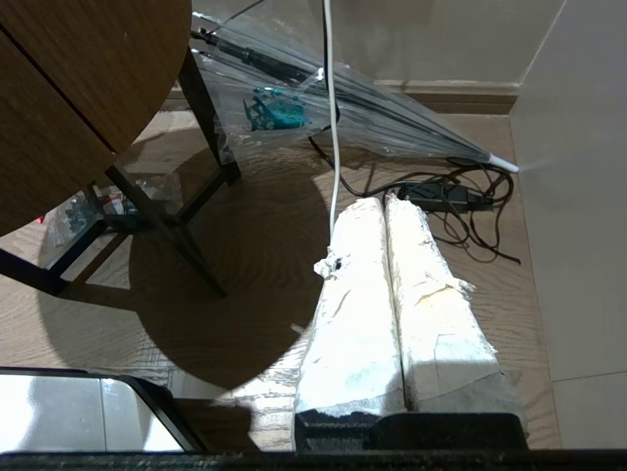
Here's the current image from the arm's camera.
Using depth, how far is pixel (554,212) from pixel (264,197)?
1) 90.6 centimeters
2) 49.2 centimeters
Answer: 2
Find the real distance, not the image one, between pixel (464,133) and pixel (483,239).
1) 22.2 centimeters
2) 34.8 centimeters
3) 54.6 centimeters
Answer: 1
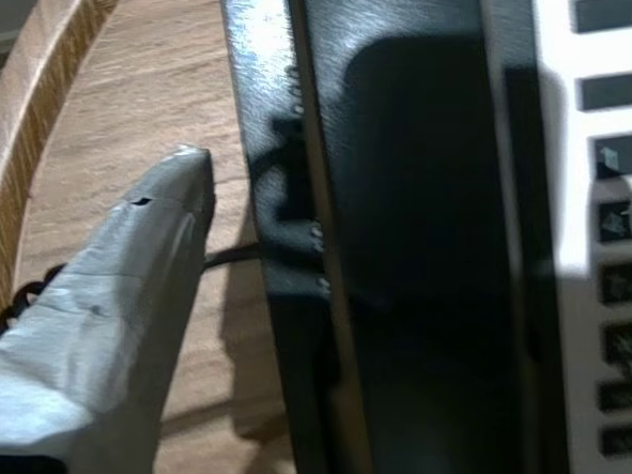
Using depth, how far is pixel (244,473) from pixel (493,340)?
1) 11.7 centimeters
2) 8.0 centimeters
Answer: 1
Find the real distance, not the image one, between pixel (451,163) and pixel (580,61).
1) 3.4 centimeters
2) 5.7 centimeters
Answer: 2
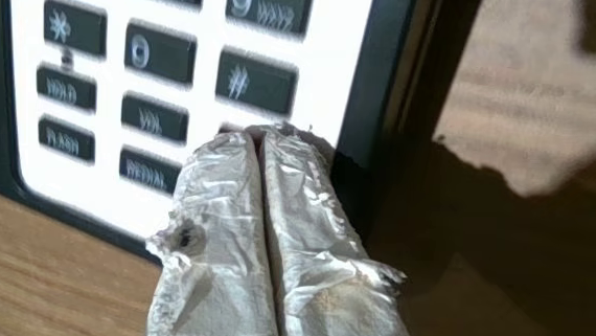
Using depth, how far is pixel (268,277) from pixel (59,80)?
1) 7.0 centimeters
2) 2.3 centimeters
3) 4.0 centimeters
Answer: 1
Find the real distance, not the image one, between pixel (442,250) and pixel (50,133).
1) 19.6 centimeters
2) 13.3 centimeters
3) 9.1 centimeters
Answer: 3
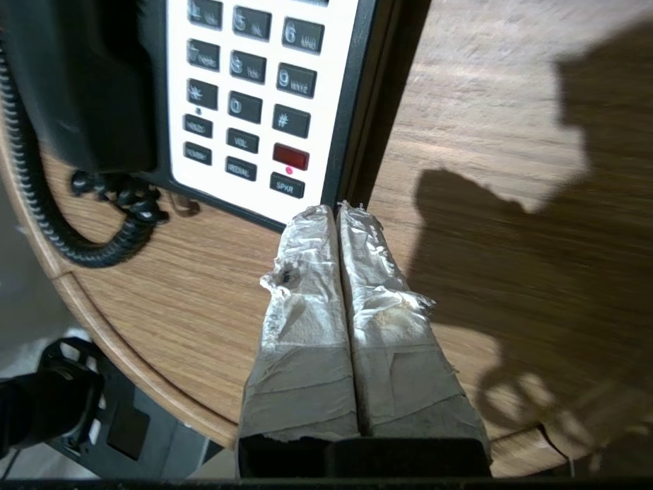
Using depth, how far is pixel (572,353) from pixel (208,234)?
1) 17.8 centimeters
2) 8.2 centimeters
Answer: 1
Find the real distance, not the image one, between pixel (372,15) and pixel (592,386).
1) 16.4 centimeters
2) 29.5 centimeters
Answer: 1
